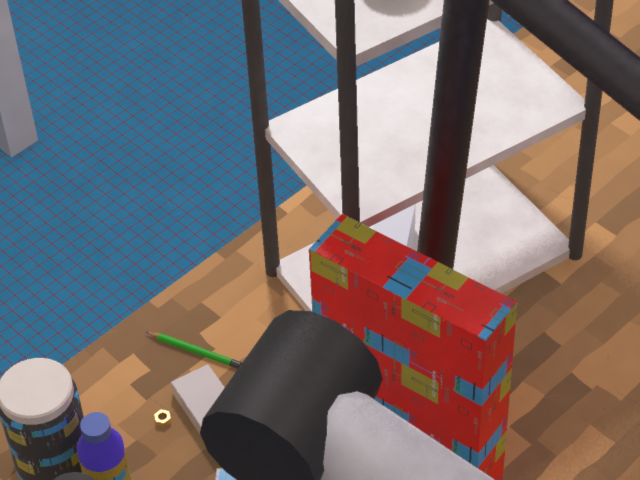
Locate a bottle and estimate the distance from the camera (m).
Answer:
(102, 449), 1.737 m

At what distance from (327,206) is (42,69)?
76.50 inches

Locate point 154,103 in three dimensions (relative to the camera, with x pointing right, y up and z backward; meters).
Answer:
(-0.342, 0.282, -3.514)

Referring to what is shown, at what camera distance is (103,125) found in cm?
347.6

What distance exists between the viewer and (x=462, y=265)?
200.1cm

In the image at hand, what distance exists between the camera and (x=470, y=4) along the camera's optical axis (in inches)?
57.27

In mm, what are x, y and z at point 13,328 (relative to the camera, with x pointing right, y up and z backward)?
(-563, -163, -3129)

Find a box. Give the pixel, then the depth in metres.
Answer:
(423, 337), 1.623 metres

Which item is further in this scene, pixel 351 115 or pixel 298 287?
pixel 298 287

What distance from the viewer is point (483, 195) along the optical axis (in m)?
2.07

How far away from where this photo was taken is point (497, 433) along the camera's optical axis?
172.4cm

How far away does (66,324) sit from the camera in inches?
123.27

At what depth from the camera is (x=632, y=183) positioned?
6.887 ft

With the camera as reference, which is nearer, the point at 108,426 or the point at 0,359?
the point at 108,426

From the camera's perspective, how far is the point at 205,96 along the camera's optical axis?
11.557ft

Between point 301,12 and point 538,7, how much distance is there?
298 millimetres

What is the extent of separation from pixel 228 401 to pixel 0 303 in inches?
74.35

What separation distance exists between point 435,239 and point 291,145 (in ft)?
0.68
